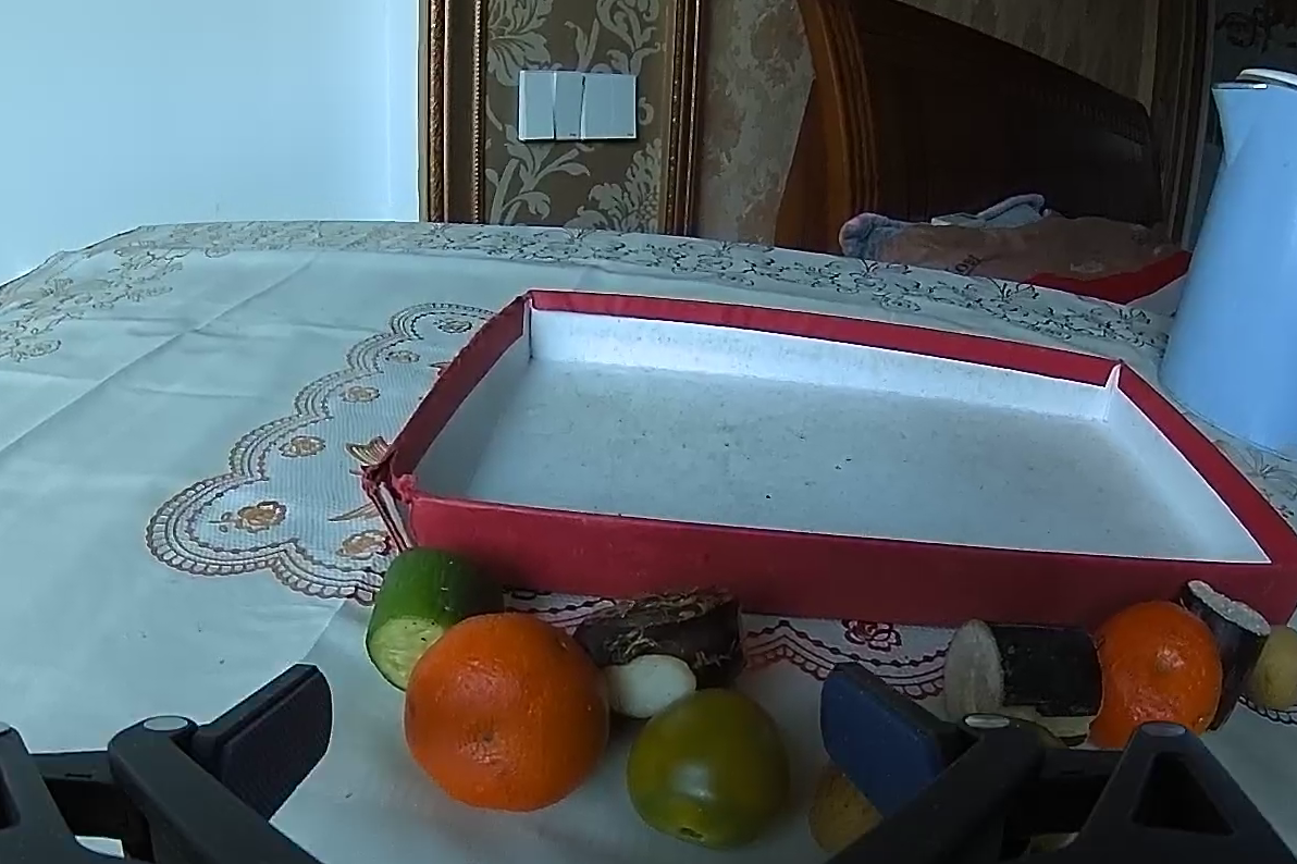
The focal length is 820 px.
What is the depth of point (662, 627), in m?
0.183
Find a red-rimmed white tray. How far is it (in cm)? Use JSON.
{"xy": [601, 444], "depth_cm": 32.4}
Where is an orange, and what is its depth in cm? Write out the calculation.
Pixel: (505, 704)
Opposite edges: (405, 711), (607, 711)
Size in the image = 607 − 405 = 202 px
True size ≈ 4.2 cm
Distance = focal length × true size ÷ size in the image = 820 × 4.2 ÷ 202 = 17.0 cm
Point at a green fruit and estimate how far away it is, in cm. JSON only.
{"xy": [709, 778], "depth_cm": 15.5}
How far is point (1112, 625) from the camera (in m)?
0.182
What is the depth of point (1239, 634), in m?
0.173
